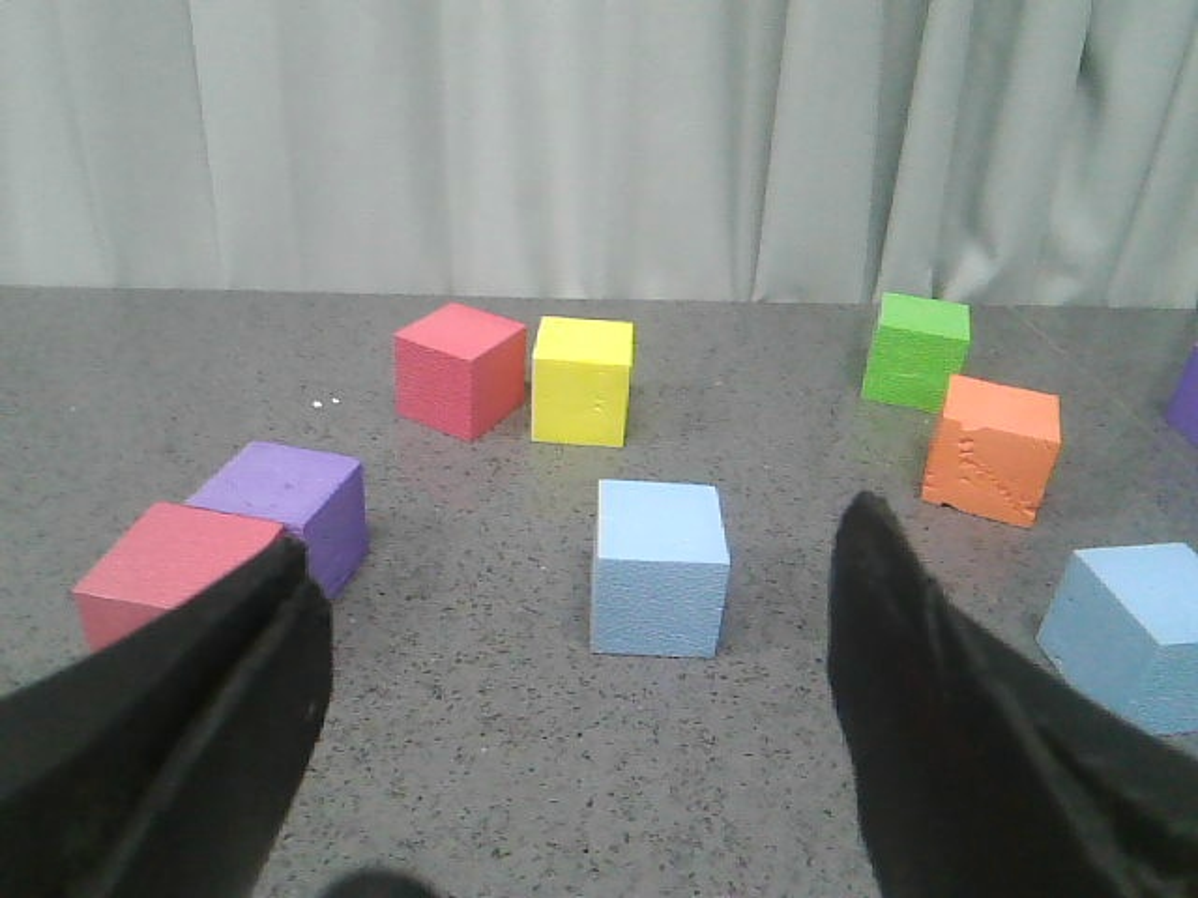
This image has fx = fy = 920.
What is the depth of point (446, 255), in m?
0.758
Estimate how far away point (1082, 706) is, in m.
0.077
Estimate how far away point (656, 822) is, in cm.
36.1
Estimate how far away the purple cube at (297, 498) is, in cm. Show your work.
True size ≈ 7.8 cm
Endpoints: (234, 457), (367, 544)
Size in the image = √((367 − 234)² + (544 − 457)²) = 159 px
Distance = focal length × true size / size in the image = 920 × 7.8 / 159 = 45.1 cm
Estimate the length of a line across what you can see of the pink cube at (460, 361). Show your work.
True size ≈ 9.0 cm
Endpoints: (460, 305), (460, 438)
Size in the image = 438 − 305 = 133 px
